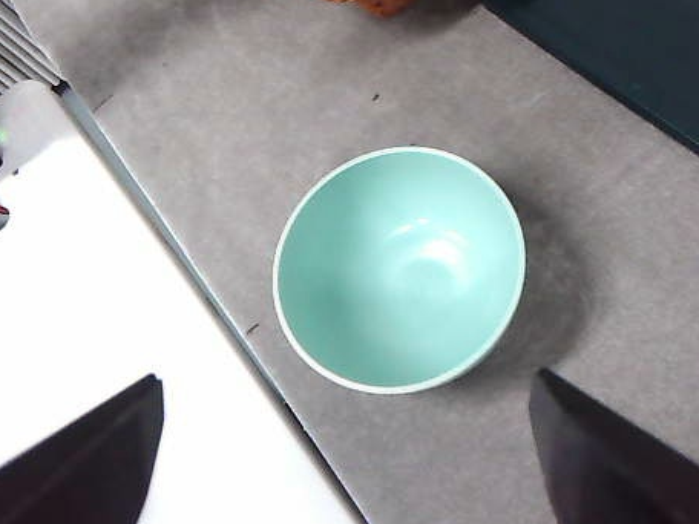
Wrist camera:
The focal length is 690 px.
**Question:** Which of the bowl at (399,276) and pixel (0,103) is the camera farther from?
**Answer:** pixel (0,103)

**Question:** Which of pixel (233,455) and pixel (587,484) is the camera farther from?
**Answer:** pixel (233,455)

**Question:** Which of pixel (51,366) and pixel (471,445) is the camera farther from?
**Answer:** pixel (51,366)

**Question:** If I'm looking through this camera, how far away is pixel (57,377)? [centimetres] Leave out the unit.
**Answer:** 42.7

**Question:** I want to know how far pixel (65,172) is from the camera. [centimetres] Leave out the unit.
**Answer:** 48.5

